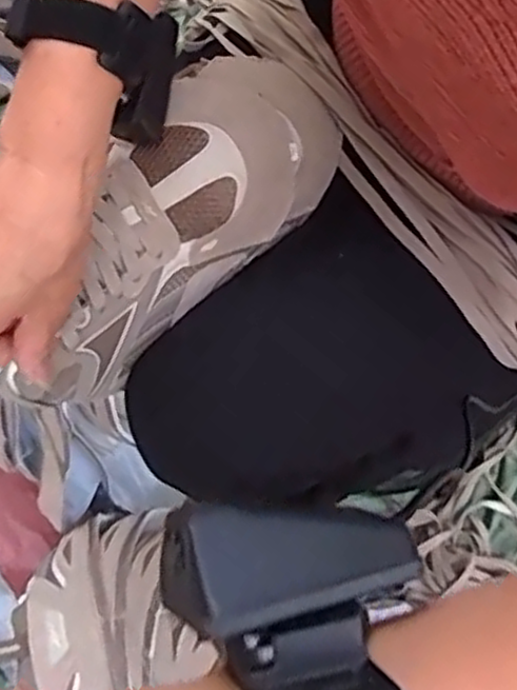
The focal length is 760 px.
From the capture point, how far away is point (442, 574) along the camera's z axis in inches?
30.35

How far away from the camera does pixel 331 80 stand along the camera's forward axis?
0.43 meters

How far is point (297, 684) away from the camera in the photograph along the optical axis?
0.689ft

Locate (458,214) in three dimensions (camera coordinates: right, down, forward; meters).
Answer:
(0.112, -0.075, 0.422)

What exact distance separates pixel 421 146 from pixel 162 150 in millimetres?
145

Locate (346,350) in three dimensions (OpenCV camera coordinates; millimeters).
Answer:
(57, 0, 505)

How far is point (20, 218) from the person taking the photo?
344mm

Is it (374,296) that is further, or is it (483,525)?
(483,525)

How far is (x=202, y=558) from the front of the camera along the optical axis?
207mm

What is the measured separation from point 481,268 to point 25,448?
0.47m

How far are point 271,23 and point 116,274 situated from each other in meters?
0.18

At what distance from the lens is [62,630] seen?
2.169 ft

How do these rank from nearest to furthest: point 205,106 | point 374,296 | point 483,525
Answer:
point 205,106 → point 374,296 → point 483,525

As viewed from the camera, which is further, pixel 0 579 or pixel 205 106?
pixel 0 579

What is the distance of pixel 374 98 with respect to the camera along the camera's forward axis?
41.9 centimetres

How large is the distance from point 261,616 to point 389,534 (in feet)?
0.16

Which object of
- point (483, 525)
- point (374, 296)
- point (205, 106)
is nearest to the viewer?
point (205, 106)

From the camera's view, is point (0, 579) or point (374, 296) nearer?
point (374, 296)

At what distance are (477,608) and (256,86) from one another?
0.937 feet

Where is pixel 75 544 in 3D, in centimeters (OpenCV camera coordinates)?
(-16.1, 16.7, 70.7)

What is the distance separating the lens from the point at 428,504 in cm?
80.8

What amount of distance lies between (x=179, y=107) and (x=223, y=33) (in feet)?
0.26

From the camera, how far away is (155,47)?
1.201ft
